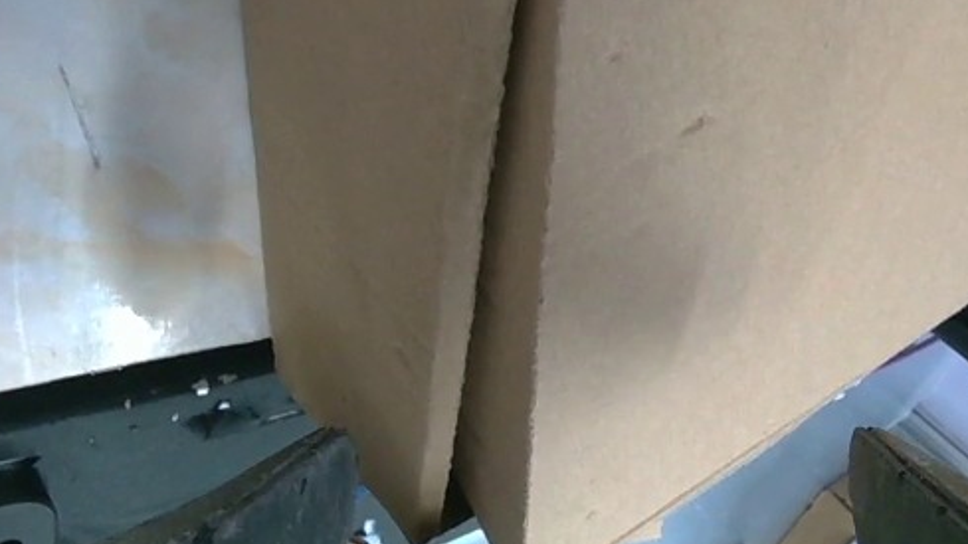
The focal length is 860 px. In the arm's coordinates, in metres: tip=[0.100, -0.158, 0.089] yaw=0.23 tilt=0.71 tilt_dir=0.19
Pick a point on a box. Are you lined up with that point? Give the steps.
Box: pixel (798, 68)
Where the gripper would land if it went straight down: (594, 442)
Gap right in the image ≈ 0.046 m
Gap up in the image ≈ 0.052 m
Image right, in the arm's axes = (cos(yaw), sin(yaw)) = (cos(0.23), sin(0.23)) = (0.974, 0.228)
Image up, in the arm's axes = (-sin(yaw), cos(yaw)) = (-0.228, 0.974)
Move = gap right × image right + gap up × image up = 0.046 × (0.974, 0.228) + 0.052 × (-0.228, 0.974) = (0.033, 0.061) m
Target = tip + move = (0.100, -0.158) + (0.033, 0.061) = (0.133, -0.097) m
Length of the move = √(0.033² + 0.061²) = 0.069 m
Lined up (within 0.02 m)? 0.069 ≥ 0.02, so no
